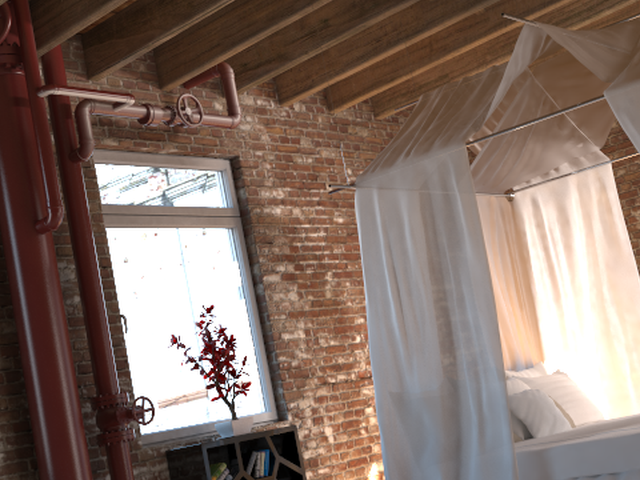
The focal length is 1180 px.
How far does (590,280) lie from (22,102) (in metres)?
3.75

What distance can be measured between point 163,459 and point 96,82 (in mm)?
2285

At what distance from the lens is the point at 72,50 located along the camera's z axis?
7037 millimetres

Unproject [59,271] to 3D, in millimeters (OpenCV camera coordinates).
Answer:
(-1443, 175, 6548)

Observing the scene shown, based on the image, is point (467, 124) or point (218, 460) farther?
point (218, 460)

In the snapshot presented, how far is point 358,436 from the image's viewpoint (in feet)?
26.9

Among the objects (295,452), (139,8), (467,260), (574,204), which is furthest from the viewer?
(574,204)

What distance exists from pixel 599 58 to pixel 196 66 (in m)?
2.56

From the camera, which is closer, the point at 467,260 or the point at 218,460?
the point at 467,260

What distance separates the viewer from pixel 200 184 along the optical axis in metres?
7.74

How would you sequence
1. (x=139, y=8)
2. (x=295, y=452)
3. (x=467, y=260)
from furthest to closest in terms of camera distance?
1. (x=295, y=452)
2. (x=139, y=8)
3. (x=467, y=260)

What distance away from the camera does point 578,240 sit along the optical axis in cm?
776

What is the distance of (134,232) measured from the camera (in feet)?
23.5

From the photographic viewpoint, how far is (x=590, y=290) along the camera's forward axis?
300 inches

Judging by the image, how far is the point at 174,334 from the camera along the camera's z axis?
7223mm

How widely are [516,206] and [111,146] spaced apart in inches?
109

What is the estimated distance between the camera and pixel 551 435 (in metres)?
6.60

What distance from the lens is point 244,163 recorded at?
26.2 ft

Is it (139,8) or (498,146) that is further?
(498,146)

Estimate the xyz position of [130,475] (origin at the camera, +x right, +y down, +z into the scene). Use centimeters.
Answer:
(-100, 125, 624)

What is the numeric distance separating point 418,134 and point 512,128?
815 mm

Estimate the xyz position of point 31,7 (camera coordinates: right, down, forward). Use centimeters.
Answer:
(-158, -127, 648)

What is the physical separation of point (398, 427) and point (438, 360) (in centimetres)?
44
